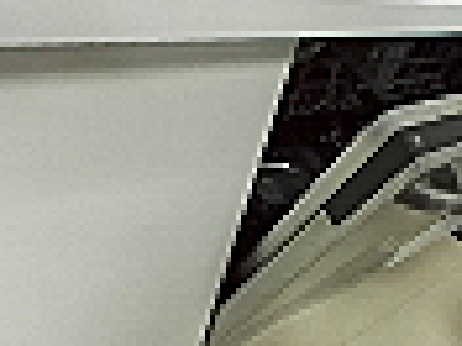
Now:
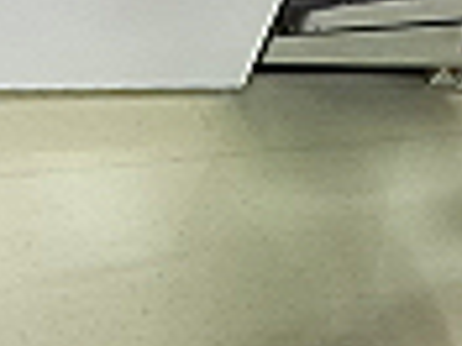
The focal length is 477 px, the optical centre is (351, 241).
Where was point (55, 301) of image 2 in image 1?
out of view
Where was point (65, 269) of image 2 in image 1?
out of view
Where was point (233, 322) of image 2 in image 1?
out of view
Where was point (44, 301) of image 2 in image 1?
out of view
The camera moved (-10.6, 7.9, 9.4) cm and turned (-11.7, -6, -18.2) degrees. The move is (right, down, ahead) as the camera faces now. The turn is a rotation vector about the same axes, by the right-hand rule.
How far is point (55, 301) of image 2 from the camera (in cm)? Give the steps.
Match in image 1: out of view, so can't triangulate
Depth ≈ 74.9 cm
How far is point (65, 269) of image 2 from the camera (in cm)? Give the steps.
Match in image 1: out of view, so can't triangulate
Depth ≈ 77.3 cm
